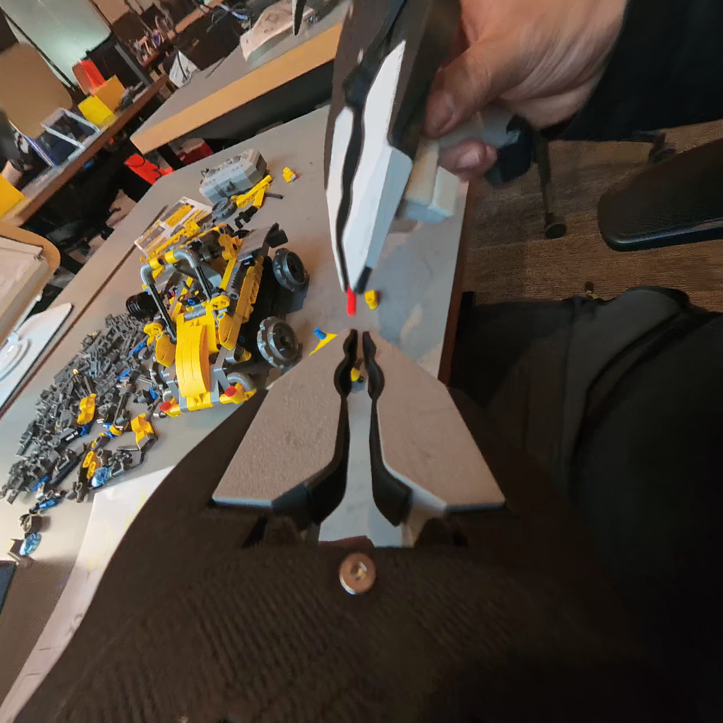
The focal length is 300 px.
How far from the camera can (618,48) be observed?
14.7 centimetres

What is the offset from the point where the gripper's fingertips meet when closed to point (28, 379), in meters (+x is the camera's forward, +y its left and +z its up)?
(0.295, 0.492, -0.041)

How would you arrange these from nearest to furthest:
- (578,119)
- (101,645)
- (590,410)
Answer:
(101,645), (578,119), (590,410)

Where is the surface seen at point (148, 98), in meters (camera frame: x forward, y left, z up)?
(1.668, 1.171, 1.449)

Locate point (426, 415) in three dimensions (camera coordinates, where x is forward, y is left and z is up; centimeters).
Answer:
(8.6, -1.8, -1.5)

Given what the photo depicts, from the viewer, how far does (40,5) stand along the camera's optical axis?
13.715ft

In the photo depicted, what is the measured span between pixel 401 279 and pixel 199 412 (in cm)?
20.4

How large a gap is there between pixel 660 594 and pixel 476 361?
0.19m

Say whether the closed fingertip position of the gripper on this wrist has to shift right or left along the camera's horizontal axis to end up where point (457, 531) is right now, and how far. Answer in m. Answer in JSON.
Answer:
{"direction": "right", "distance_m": 0.019}

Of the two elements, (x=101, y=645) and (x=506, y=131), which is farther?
(x=506, y=131)

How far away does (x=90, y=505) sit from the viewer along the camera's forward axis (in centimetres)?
25.8

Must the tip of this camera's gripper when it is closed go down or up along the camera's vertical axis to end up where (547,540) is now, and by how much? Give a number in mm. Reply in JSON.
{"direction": "down", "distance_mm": 49}

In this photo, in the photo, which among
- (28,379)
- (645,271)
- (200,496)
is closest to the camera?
(200,496)

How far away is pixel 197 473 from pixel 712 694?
0.17m

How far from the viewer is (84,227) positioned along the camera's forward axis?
1.97 metres

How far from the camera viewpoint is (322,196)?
36.5 centimetres

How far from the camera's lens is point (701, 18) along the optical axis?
0.455ft

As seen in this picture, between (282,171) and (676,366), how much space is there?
50.1 cm

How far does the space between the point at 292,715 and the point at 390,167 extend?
16.0cm

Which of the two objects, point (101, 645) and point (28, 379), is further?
point (28, 379)

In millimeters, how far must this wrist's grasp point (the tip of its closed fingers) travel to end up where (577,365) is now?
183

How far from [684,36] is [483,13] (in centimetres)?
9.6

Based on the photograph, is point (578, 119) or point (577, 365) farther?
point (577, 365)

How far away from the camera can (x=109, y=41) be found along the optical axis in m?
2.97

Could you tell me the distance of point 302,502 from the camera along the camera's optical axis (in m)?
0.07

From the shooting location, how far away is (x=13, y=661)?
0.684 feet

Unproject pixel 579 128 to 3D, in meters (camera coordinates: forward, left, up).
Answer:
(0.183, -0.132, 0.141)
